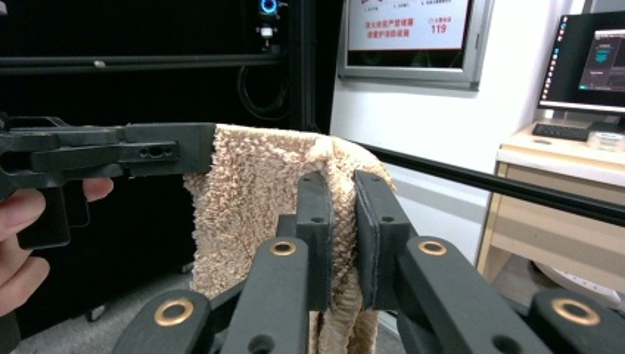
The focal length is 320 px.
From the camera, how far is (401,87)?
4.295 feet

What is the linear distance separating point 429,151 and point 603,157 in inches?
20.75

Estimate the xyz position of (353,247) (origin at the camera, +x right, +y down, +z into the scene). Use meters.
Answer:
(0.012, 0.020, 0.093)

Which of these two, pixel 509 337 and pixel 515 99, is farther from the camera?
pixel 515 99

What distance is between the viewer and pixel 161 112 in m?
1.135

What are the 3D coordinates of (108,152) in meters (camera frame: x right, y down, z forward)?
(-0.087, -0.010, 0.136)

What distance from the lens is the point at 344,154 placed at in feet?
0.385

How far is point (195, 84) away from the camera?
3.881 feet

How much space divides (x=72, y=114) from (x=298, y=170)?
3.633ft

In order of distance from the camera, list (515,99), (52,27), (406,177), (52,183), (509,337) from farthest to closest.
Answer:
(406,177)
(515,99)
(52,27)
(52,183)
(509,337)

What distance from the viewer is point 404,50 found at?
1.243m

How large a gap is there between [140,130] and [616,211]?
95.1cm

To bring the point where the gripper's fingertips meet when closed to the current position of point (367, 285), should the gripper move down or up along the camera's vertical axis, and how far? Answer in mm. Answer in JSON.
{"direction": "down", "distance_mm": 22}

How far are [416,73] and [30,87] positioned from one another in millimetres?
1233

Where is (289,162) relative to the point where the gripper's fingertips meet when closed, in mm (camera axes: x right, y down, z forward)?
(-18, -12, 26)

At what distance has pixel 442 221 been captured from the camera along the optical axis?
1.350 meters

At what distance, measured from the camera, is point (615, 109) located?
118.7 cm

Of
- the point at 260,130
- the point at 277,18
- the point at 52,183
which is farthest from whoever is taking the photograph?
the point at 277,18

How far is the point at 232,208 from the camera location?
0.538 feet

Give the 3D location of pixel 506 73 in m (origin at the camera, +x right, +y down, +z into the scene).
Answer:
(0.645, -0.344, 1.055)

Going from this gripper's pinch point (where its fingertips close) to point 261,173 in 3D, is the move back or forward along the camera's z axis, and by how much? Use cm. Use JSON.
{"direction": "forward", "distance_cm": 4.2}

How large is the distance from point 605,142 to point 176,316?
1369 millimetres

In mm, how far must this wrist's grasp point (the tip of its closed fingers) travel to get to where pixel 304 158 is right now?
25

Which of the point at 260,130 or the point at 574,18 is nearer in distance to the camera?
the point at 260,130

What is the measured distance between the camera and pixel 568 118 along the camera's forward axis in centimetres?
133.0

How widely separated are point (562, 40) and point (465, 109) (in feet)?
1.697

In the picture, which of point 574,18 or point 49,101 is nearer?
point 49,101
